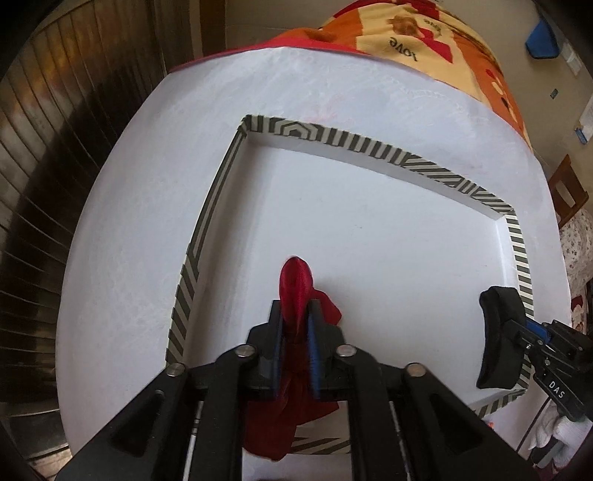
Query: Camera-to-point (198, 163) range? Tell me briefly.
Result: Depth: 0.179 m.
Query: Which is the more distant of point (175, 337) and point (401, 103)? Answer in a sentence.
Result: Point (401, 103), it's more distant.
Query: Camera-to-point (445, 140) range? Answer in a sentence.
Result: The depth is 0.215 m.
